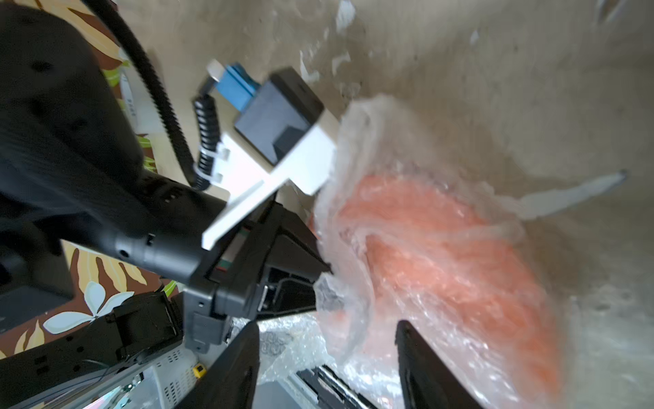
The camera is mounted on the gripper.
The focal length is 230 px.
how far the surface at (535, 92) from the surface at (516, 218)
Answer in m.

0.049 meters

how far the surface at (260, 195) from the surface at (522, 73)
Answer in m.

0.120 meters

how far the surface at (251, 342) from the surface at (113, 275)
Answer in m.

0.686 meters

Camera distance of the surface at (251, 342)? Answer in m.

0.079 meters

